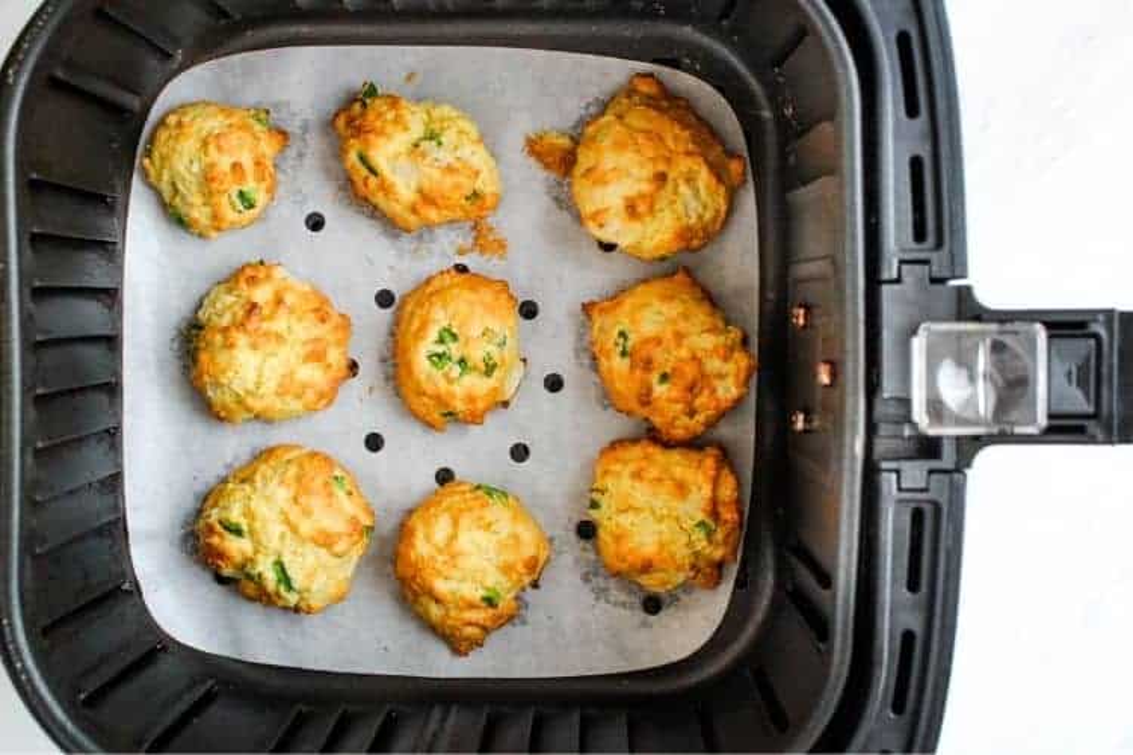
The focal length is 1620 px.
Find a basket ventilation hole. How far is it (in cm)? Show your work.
Location: (908, 74)
Endpoints: (902, 32), (913, 117)
Size in the image = √((913 − 902)² + (117 − 32)²) = 86 px
Real size ≈ 2.5 cm
Depth = focal length × real size / size in the image = 1620 × 2.5 / 86 = 47.1 cm
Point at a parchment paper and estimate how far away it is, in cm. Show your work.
Location: (369, 400)
Endpoints: (410, 672), (414, 47)
Size in the image = √((414 − 410)² + (672 − 47)²) = 625 px
Real size ≈ 21.4 cm
Depth = focal length × real size / size in the image = 1620 × 21.4 / 625 = 55.5 cm
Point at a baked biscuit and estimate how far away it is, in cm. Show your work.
Location: (653, 174)
Endpoints: (620, 92), (683, 249)
Size in the image = √((683 − 620)² + (249 − 92)²) = 169 px
Real size ≈ 5.6 cm
Depth = focal length × real size / size in the image = 1620 × 5.6 / 169 = 53.7 cm
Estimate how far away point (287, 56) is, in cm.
55.8
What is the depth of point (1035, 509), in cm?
59.4
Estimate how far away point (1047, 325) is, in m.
0.45
